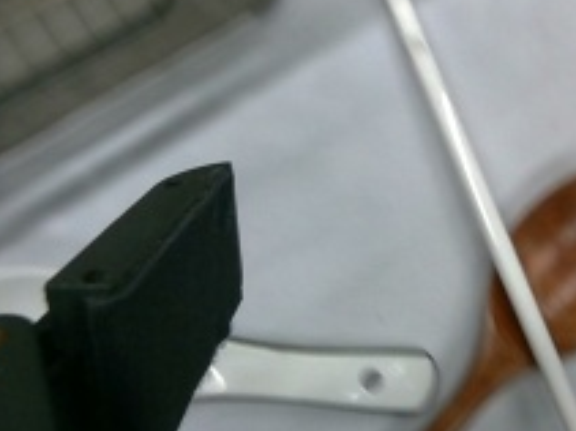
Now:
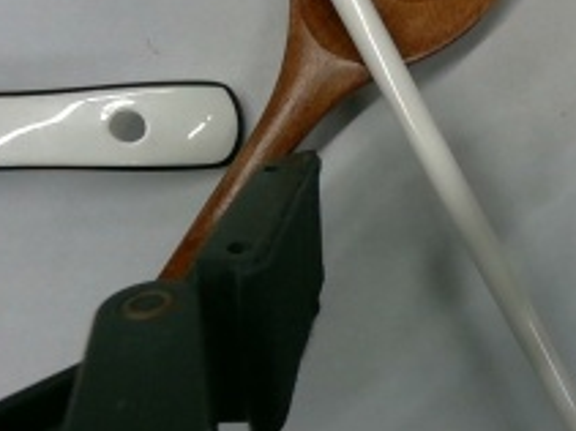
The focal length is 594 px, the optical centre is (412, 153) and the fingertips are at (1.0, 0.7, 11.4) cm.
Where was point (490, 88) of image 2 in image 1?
out of view
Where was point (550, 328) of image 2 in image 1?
out of view
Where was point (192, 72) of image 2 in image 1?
[411, 343]
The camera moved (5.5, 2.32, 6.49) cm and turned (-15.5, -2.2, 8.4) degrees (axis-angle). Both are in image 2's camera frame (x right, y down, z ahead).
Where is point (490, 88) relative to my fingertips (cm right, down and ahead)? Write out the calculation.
Match in image 1: out of view, so can't triangulate
Estimated depth ≈ 12.4 cm
Right of the camera = (x - centre x) × depth / focal length = (490 - 412) × 12.4 / 594 = 1.6 cm
Down from the camera = (y - centre y) × depth / focal length = (88 - 153) × 12.4 / 594 = -1.4 cm
Offset = (right, down, depth) - fingertips = (1.6, -1.4, 12.4) - (1.0, 0.7, 11.4) = (0.6, -2.1, 1.0) cm
Between the fingers? no
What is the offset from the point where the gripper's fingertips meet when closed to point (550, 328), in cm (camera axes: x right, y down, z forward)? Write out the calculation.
Match in image 1: out of view, so can't triangulate
Estimated depth ≈ 12.7 cm
Right of the camera = (x - centre x) × depth / focal length = (550 - 412) × 12.7 / 594 = 3.0 cm
Down from the camera = (y - centre y) × depth / focal length = (328 - 153) × 12.7 / 594 = 3.7 cm
Offset = (right, down, depth) - fingertips = (3.0, 3.7, 12.7) - (1.0, 0.7, 11.4) = (2.0, 3.0, 1.3) cm
Between the fingers? no
